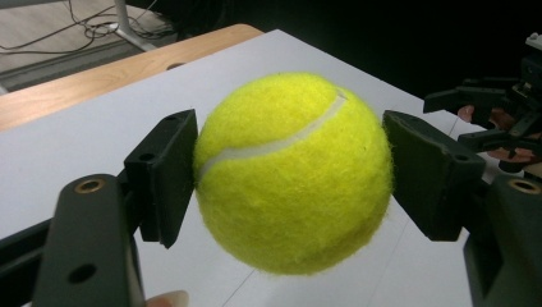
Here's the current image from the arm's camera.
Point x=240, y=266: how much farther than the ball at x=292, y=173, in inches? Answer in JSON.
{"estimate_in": 6.5}
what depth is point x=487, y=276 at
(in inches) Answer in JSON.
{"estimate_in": 2.5}
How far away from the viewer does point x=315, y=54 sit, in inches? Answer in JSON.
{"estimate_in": 22.2}
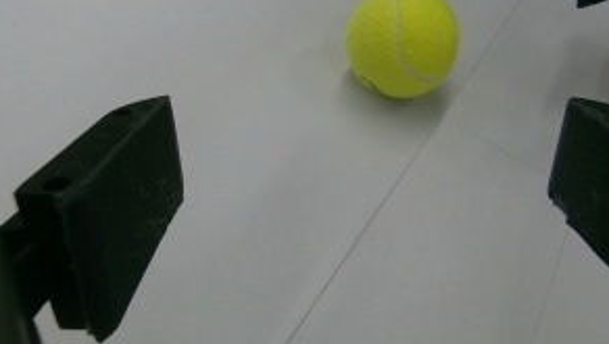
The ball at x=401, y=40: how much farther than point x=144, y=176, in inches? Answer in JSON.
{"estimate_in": 5.8}
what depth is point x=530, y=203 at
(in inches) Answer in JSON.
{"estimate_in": 9.7}
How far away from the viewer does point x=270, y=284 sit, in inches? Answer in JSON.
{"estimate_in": 8.2}
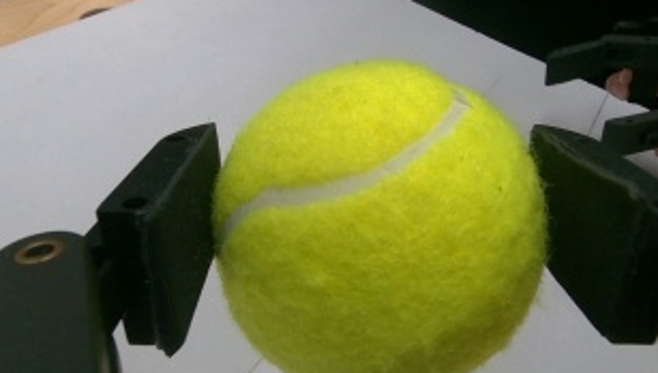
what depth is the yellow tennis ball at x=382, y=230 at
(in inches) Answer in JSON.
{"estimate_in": 2.9}
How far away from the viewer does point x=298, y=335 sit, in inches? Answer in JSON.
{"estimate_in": 3.2}
